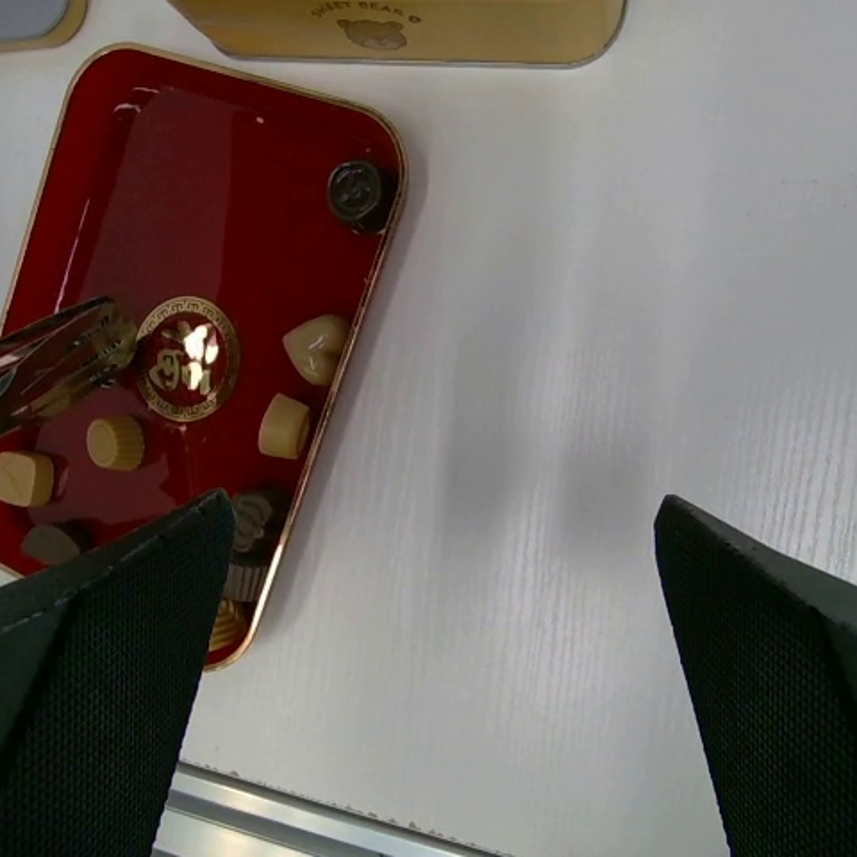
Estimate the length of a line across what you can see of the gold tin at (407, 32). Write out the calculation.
Actual span: about 16.3 cm
Edge pixels: (204, 32), (615, 32)
Span in the image = 615 - 204 = 411 px
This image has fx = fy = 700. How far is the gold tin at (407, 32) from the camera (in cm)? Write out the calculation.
Depth = focal length * actual span / span in the image = 700 * 16.3 / 411 = 27.8 cm
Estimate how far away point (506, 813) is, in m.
0.274
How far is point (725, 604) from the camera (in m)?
0.112
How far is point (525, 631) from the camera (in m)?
0.272
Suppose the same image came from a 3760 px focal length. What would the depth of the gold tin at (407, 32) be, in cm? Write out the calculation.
Depth = focal length * actual span / span in the image = 3760 * 16.3 / 411 = 149.1 cm
